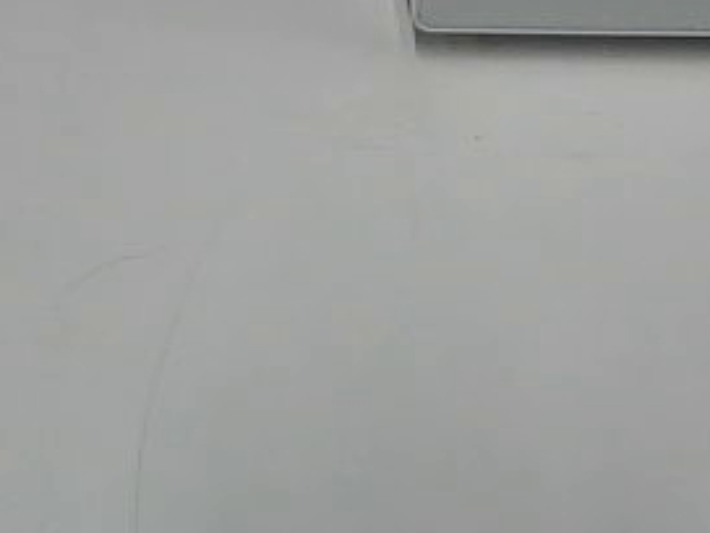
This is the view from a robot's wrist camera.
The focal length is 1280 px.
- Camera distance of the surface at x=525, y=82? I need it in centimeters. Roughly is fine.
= 53
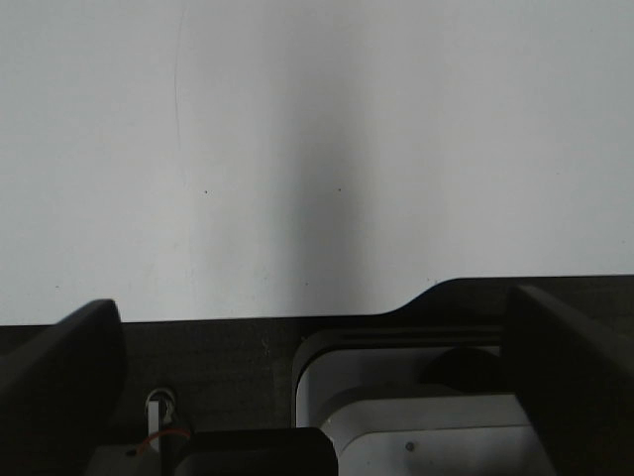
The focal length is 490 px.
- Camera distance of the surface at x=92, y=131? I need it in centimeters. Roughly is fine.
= 31
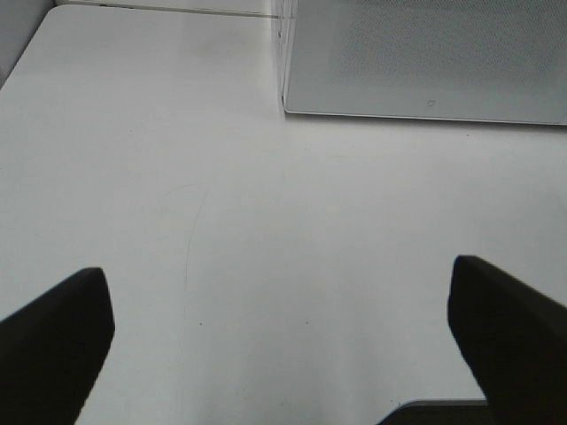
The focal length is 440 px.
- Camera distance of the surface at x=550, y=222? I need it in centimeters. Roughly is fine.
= 46
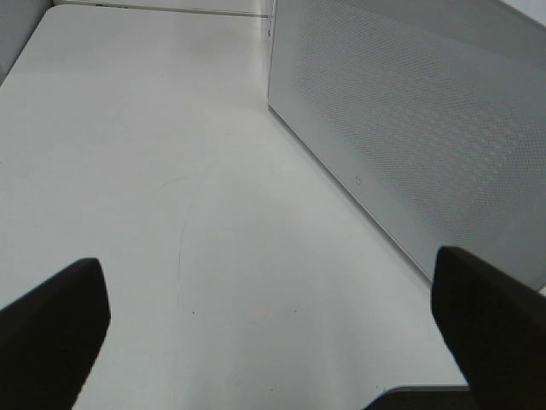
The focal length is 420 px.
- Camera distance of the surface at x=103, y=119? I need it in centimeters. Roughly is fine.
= 53
